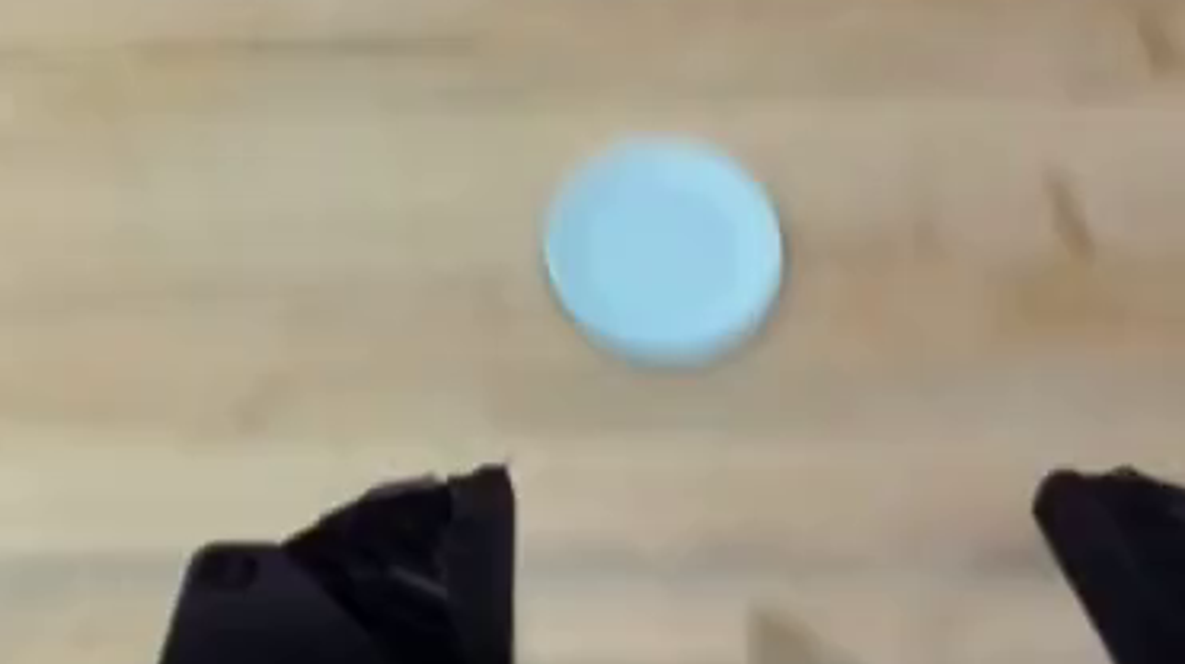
Compared to 190 mm, is the plate wider?
A: Yes
B: No
B: No
What distance is the plate from the camera at?
A: 341 mm
B: 572 mm
C: 960 mm
D: 1610 mm
B: 572 mm
